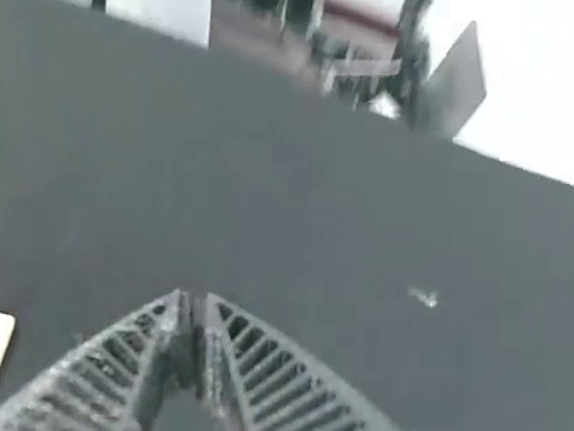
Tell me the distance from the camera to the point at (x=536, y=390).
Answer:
Around 43.9 cm
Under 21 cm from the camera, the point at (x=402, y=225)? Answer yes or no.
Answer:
No
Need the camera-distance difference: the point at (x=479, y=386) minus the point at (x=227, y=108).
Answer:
Around -6.9 cm
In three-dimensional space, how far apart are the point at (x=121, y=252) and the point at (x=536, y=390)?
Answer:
Around 27.6 cm
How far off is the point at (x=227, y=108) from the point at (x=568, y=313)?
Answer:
Around 28.2 cm
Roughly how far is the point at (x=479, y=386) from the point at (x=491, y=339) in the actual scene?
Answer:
Around 3.6 cm
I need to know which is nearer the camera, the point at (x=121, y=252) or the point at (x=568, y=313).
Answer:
The point at (x=121, y=252)
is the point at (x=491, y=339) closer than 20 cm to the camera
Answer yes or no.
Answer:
No
